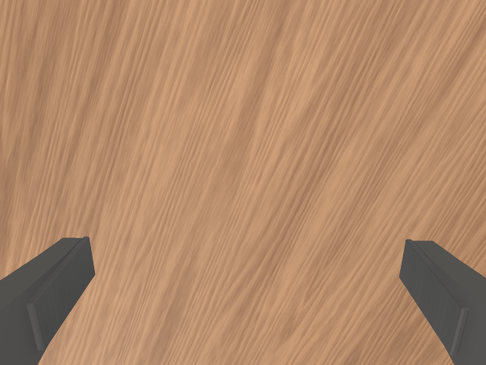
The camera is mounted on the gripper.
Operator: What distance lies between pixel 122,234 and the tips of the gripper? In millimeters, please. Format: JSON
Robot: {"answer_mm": 80}
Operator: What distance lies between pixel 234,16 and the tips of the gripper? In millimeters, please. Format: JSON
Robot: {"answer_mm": 88}
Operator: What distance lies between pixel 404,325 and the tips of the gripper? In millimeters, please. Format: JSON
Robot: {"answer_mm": 120}
